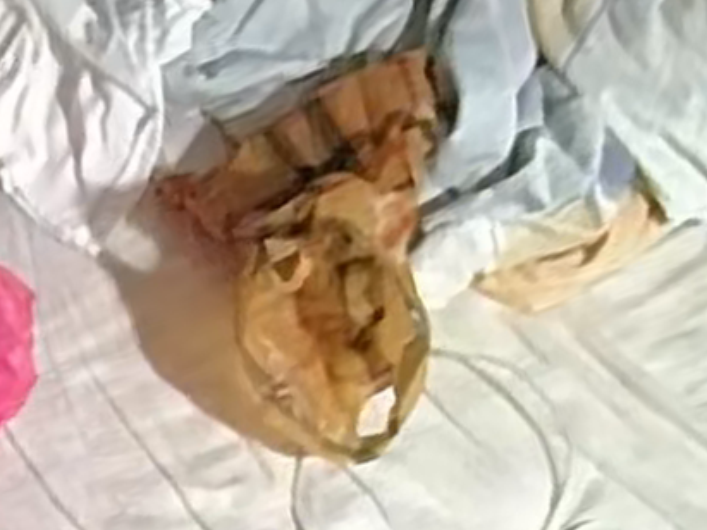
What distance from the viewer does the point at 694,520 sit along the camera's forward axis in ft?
2.958

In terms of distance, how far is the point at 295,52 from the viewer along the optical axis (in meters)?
1.033

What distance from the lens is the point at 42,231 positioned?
3.136 feet

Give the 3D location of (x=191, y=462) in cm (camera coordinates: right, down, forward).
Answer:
(-11.0, 13.4, 87.7)

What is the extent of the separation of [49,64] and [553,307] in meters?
0.428

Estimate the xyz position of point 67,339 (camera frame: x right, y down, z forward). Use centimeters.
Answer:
(-20.4, 5.3, 91.7)

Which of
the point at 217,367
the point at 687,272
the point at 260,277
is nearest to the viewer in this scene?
the point at 260,277

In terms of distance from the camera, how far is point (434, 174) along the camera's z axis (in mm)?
955

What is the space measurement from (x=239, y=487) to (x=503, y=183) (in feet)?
0.938

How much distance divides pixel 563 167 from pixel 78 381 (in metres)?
0.378

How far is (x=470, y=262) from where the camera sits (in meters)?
0.947

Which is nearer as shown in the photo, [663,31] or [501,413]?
[501,413]

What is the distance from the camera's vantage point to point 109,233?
96.0 cm

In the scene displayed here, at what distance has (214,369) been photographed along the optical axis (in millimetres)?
917

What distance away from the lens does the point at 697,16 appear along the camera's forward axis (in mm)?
1053

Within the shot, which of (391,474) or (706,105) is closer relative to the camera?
(391,474)

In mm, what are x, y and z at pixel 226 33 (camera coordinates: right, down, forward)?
(-100, -180, 1022)

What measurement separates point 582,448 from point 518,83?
0.893ft

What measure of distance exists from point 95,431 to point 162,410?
4.9 cm

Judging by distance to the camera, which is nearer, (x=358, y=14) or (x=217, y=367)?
(x=217, y=367)

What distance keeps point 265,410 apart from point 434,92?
27.7 centimetres

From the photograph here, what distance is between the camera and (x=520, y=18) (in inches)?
40.53

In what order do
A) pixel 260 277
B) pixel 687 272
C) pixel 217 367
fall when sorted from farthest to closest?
pixel 687 272, pixel 217 367, pixel 260 277
